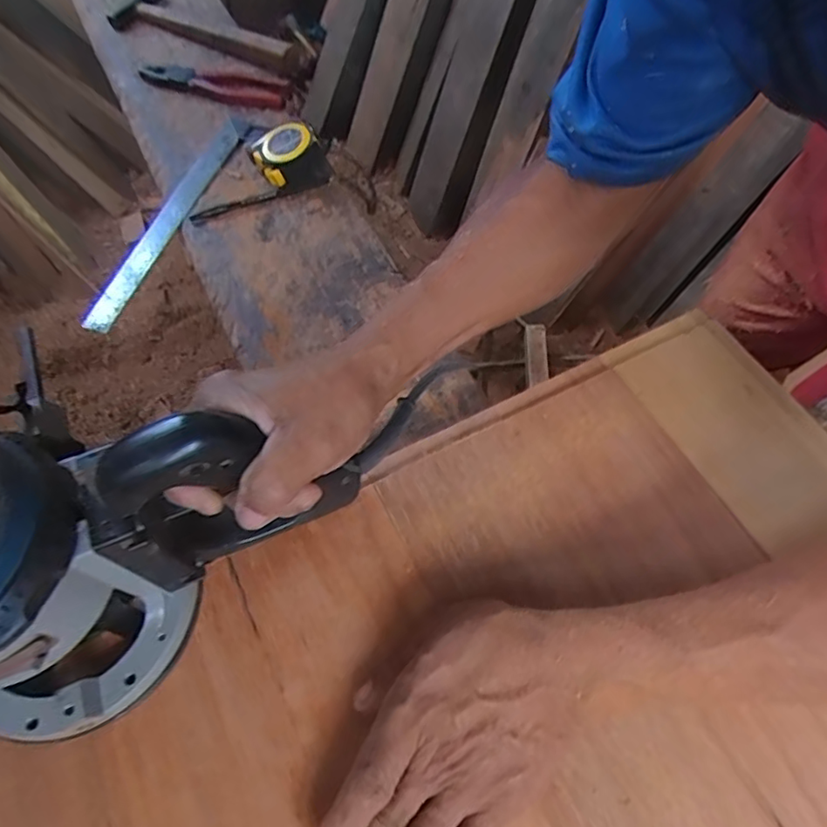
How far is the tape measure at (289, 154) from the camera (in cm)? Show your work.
Endpoints: (274, 127), (305, 191)
Actual span: about 7.7 cm
Span in pixels = sqrt((305 - 274)^2 + (191 - 127)^2) = 71 px
Focal length: about 570 px
Distance from the camera = focal length * actual span / span in pixels = 570 * 7.7 / 71 = 61.8 cm
